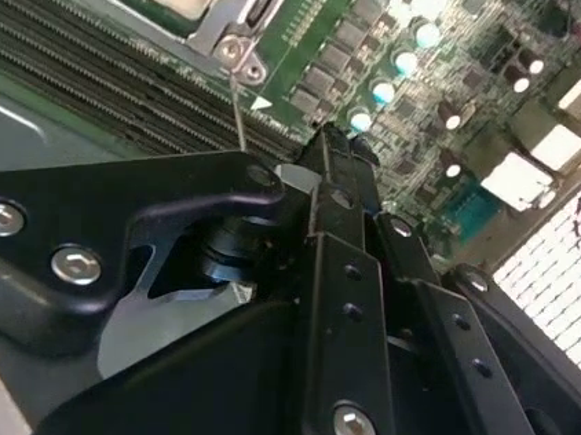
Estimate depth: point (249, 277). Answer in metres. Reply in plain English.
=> Its depth is about 0.113 m.
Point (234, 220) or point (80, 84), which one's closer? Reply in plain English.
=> It looks like point (234, 220) is nearer.
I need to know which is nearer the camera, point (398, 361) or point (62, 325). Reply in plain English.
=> Point (62, 325) is nearer the lens.
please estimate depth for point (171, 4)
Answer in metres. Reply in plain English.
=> Estimated at 0.190 m.
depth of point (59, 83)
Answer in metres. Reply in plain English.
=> Depth: 0.213 m.
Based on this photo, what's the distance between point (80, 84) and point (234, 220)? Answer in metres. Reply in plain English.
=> Close to 0.140 m.
